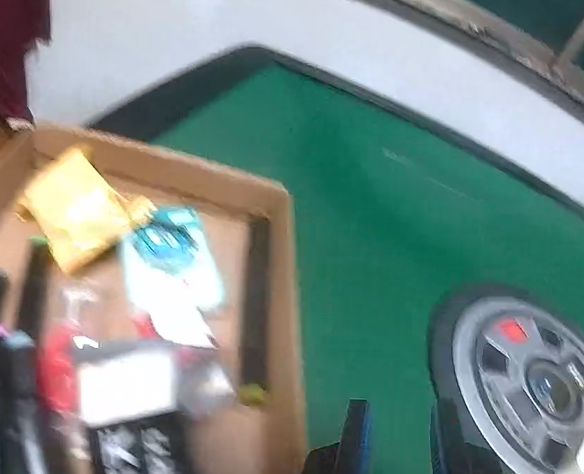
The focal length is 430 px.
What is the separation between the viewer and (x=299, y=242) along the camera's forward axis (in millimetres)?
320

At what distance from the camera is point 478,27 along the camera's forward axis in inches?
42.85

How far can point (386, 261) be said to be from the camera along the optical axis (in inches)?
13.10

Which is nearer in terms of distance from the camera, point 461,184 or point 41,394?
point 41,394

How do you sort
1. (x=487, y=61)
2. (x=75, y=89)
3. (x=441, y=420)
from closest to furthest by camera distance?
(x=441, y=420)
(x=487, y=61)
(x=75, y=89)

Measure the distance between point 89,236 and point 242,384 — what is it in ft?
0.389

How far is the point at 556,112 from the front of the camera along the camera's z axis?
1.078 m

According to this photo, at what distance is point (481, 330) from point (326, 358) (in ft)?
0.445

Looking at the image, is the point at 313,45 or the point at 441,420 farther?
the point at 313,45

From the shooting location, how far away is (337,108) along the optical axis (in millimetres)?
537

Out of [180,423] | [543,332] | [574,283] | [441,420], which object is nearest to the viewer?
[441,420]

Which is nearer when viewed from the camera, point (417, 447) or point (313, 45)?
point (417, 447)

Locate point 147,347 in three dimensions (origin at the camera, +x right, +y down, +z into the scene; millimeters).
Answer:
(-59, 41, 161)

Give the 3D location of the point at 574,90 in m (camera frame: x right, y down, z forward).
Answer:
(0.825, -0.495, 1.067)

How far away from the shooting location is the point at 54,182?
0.233 m

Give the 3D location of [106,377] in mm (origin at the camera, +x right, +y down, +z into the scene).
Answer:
(-75, 50, 152)

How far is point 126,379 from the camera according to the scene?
149 mm

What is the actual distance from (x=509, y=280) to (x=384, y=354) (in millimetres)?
184

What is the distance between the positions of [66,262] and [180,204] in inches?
3.79

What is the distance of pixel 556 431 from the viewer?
240mm

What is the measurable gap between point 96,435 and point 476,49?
4.112 feet

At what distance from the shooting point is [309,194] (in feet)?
1.219

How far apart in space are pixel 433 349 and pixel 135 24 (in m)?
1.442
